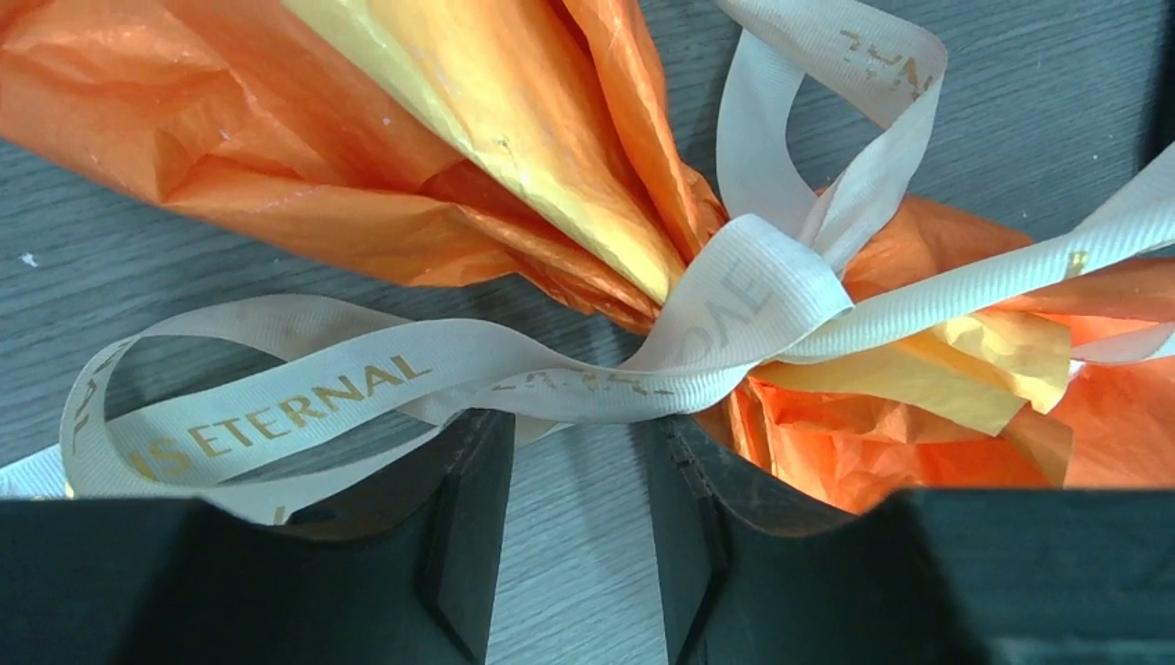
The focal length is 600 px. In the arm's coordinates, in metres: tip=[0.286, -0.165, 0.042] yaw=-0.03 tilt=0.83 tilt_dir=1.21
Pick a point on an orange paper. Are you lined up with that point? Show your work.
Orange paper: pixel (189, 100)
Going straight down, the gripper lands at: (574, 408)
Gap right in the image ≈ -0.078 m
Gap up in the image ≈ 0.065 m
Image right, in the arm's axes = (cos(yaw), sin(yaw)) = (cos(-0.03), sin(-0.03)) = (1.000, -0.030)
Image up, in the arm's axes = (-sin(yaw), cos(yaw)) = (0.030, 1.000)
Move = gap right × image right + gap up × image up = -0.078 × (1.000, -0.030) + 0.065 × (0.030, 1.000) = (-0.076, 0.067) m
New position = tip + move = (0.286, -0.165) + (-0.076, 0.067) = (0.210, -0.098) m
Distance to move = √((-0.076)² + 0.067²) = 0.101 m
Lined up (within 0.02 m)? 0.101 ≥ 0.02, so no
